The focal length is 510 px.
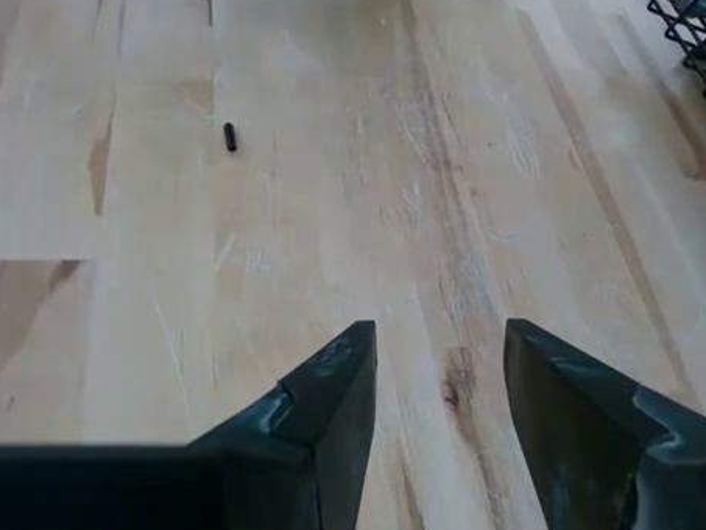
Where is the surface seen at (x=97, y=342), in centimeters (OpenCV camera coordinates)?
(-9.1, 2.8, 18.9)

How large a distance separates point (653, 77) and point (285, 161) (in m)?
0.32

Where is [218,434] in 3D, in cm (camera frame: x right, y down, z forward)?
(-1.6, 2.1, 6.4)

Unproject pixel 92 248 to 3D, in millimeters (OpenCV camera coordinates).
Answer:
(-101, -7, 205)

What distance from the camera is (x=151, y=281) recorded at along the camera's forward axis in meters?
0.20

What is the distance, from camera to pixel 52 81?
23.9 centimetres

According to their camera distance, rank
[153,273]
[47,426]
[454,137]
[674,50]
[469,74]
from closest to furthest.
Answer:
[47,426] → [153,273] → [454,137] → [469,74] → [674,50]

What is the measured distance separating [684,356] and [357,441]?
0.24 meters

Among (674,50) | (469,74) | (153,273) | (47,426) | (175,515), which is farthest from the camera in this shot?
(674,50)

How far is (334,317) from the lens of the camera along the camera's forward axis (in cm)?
21.6

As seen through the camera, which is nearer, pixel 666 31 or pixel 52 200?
pixel 52 200

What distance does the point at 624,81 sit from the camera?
369 mm

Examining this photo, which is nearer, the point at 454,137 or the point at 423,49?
the point at 454,137

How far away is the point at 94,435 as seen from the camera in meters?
0.17

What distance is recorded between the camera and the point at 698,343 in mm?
259

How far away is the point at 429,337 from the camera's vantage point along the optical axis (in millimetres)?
222

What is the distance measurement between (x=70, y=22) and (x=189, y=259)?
146 mm

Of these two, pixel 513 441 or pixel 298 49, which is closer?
pixel 513 441

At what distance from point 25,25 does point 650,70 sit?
423mm

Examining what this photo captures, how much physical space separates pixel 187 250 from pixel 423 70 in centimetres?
18.8

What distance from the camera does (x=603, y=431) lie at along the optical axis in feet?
0.21

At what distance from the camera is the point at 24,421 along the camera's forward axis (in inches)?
6.76

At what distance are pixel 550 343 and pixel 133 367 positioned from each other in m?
0.15
